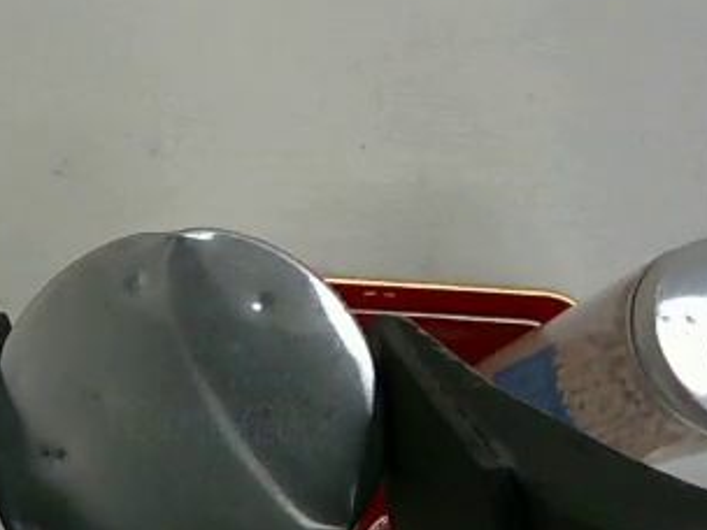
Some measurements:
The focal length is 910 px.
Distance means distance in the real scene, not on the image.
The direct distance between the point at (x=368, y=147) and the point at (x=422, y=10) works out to 9 cm.
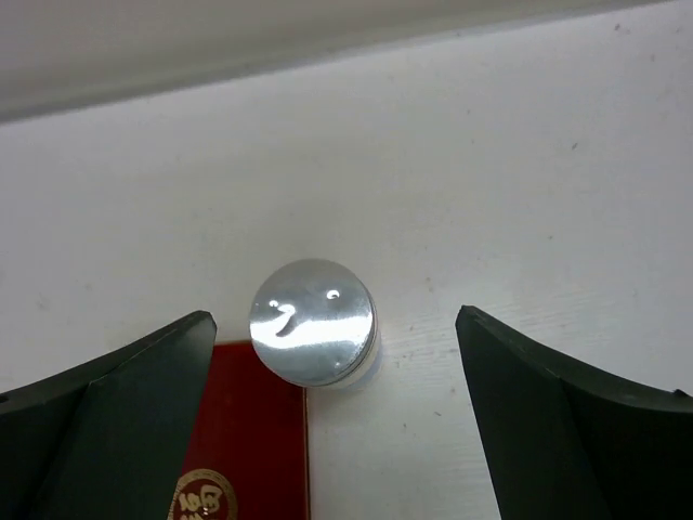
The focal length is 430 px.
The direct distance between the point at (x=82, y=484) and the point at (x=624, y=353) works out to 34 cm.
